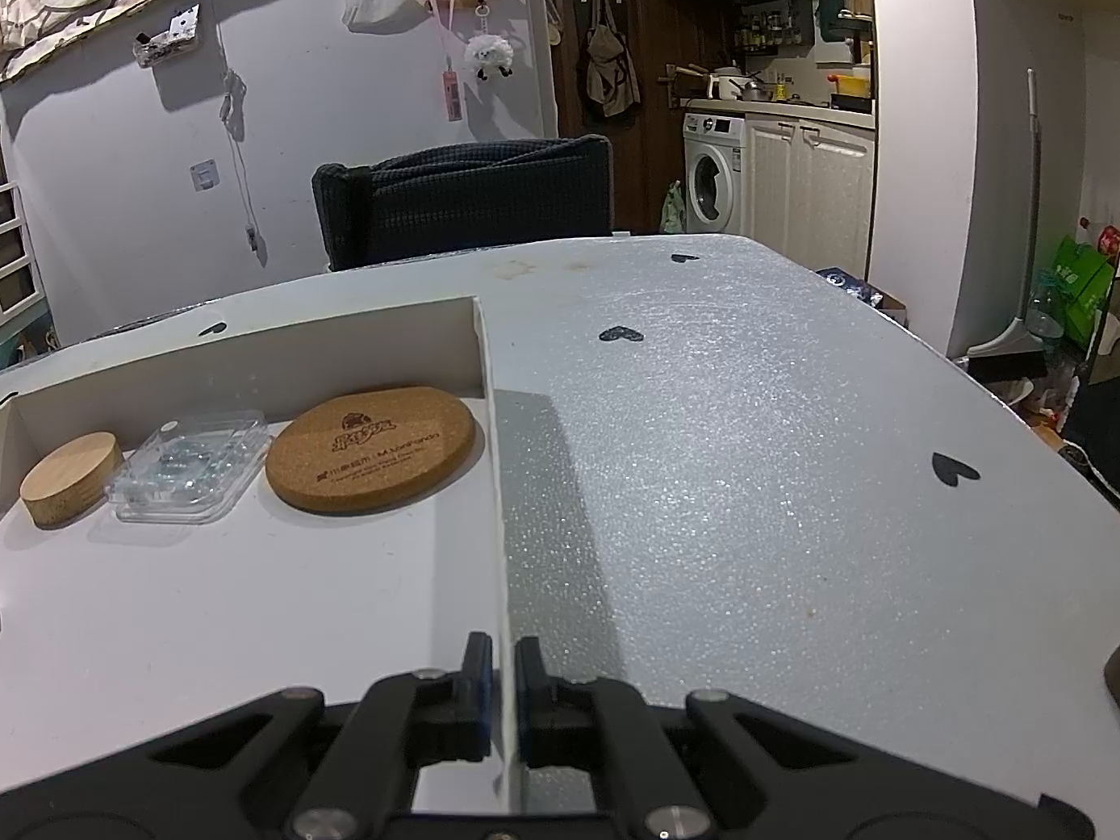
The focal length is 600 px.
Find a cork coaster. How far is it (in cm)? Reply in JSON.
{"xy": [369, 451], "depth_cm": 25.2}
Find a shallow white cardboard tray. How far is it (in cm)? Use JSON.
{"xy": [131, 633], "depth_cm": 18.8}
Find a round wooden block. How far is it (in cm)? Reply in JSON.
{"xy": [64, 484], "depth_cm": 25.1}
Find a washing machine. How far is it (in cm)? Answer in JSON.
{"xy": [715, 138], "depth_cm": 224.7}
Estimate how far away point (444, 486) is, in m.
0.241
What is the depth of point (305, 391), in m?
0.303
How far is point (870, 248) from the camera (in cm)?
148.5
